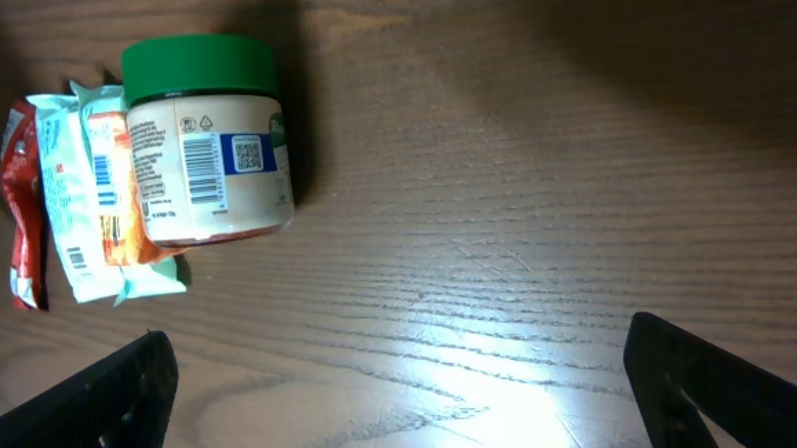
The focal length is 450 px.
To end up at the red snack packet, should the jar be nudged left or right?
left

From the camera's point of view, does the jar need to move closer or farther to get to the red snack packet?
farther

